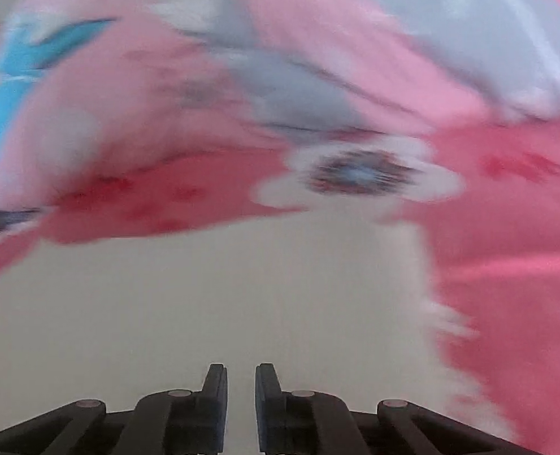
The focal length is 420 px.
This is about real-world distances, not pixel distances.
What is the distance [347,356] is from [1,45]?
1.12m

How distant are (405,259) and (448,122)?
0.31 metres

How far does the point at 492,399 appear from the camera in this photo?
203mm

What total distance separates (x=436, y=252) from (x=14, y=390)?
0.36 m

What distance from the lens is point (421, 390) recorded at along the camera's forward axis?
0.21m

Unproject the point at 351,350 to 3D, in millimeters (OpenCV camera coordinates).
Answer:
(45, 75, 253)

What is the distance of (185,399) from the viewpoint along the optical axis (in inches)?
3.68

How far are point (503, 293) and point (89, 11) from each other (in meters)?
0.80

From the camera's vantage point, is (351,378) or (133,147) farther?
(133,147)

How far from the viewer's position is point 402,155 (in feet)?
1.74

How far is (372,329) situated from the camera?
26.5cm

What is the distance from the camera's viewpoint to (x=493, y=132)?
54.2cm

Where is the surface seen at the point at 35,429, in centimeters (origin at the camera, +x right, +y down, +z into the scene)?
(-4.9, 3.9, 6.8)

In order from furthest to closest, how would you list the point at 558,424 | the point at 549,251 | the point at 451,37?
1. the point at 451,37
2. the point at 549,251
3. the point at 558,424

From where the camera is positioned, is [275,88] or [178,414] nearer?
[178,414]

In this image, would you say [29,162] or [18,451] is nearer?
[18,451]

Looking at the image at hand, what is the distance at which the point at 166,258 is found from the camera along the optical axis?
397mm

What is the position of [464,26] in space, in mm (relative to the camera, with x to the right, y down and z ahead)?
(233, -256, 459)

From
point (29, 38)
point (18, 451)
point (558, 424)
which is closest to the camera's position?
point (18, 451)

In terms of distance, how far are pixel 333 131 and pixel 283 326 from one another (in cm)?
38.0

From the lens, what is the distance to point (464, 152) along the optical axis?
1.664 ft

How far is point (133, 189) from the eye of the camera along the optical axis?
623 millimetres

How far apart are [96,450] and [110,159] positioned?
0.59m
